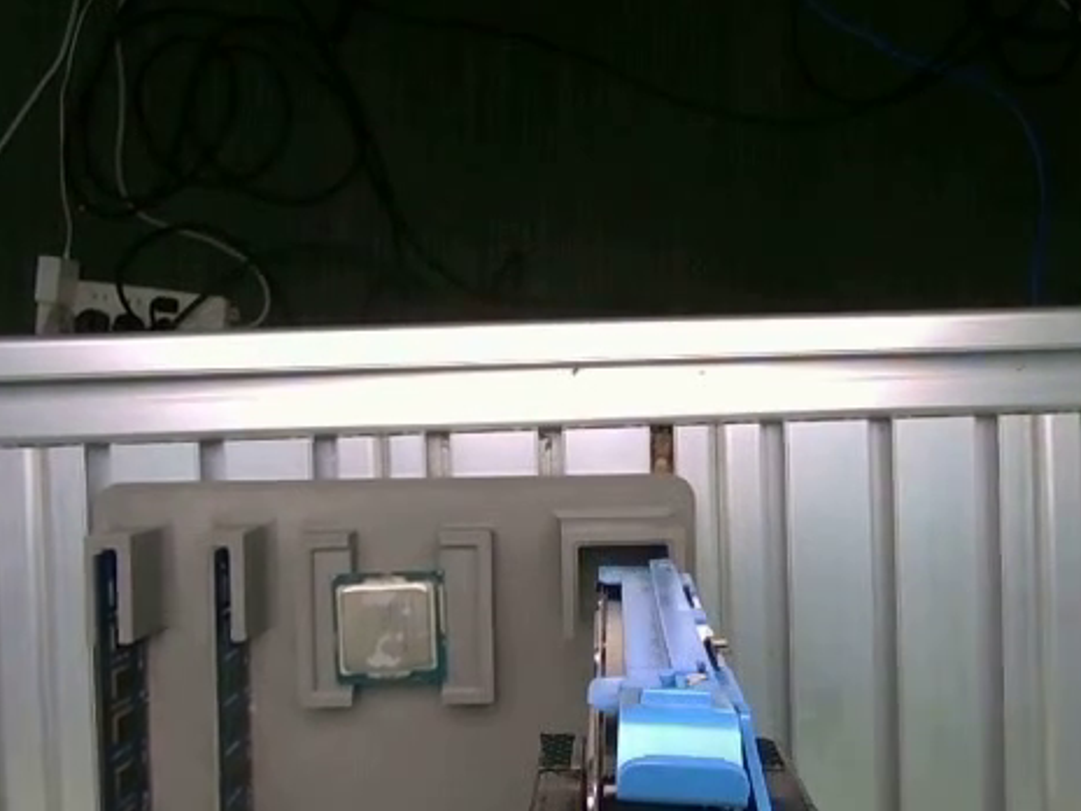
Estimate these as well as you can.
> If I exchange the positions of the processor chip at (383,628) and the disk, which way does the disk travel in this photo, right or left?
Left.
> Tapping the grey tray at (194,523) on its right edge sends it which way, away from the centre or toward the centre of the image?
Away from the centre.
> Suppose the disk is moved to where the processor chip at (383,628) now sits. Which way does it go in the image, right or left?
Left.
